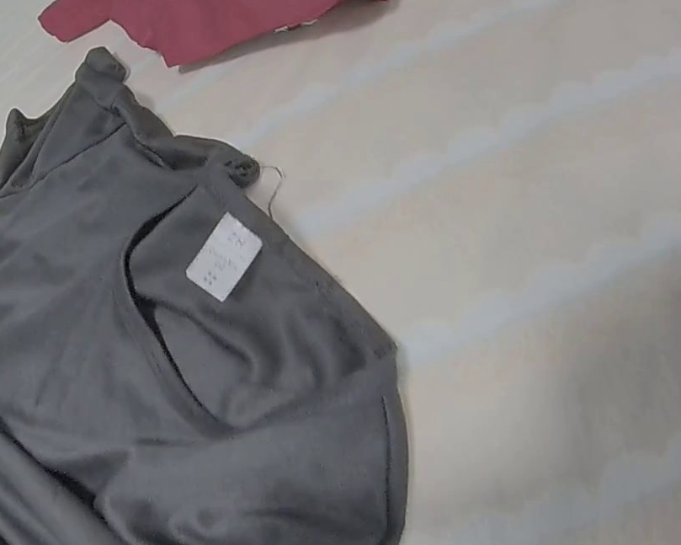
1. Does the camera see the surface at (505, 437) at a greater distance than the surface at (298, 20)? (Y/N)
N
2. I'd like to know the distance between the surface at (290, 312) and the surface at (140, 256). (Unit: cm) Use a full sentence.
The actual distance between the surface at (290, 312) and the surface at (140, 256) is close to 8.5 cm.
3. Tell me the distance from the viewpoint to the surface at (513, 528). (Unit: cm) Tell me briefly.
The surface at (513, 528) sits 14.1 cm from the camera.
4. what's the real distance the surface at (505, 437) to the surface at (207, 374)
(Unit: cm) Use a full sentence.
Taking depth into account, the surface at (505, 437) and the surface at (207, 374) are 12.2 cm apart.
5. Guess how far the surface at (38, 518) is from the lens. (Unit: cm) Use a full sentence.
Seen from the camera, the surface at (38, 518) lies at a depth of 15.8 cm.
